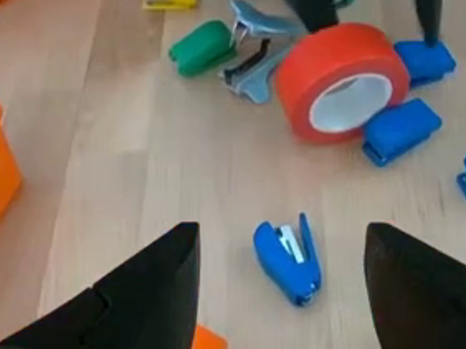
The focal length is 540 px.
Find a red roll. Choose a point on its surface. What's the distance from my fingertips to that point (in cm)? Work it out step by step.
Where the fingertips would meet: at (280, 246), depth ≈ 11.0 cm
Red roll: at (342, 78), depth ≈ 24.3 cm
Forward = object depth − fingertip depth = 24.3 − 11.0 = 13.3 cm
Right of the fingertips ≈ 4.1 cm
Down from the fingertips ≈ -5.3 cm
Total distance = √(forward² + right² + down²) = √(13.3² + 4.1² + (-5.3)²) = 14.9 cm
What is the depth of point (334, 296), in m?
0.244
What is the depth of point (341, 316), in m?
0.239
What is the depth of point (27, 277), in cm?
26.9
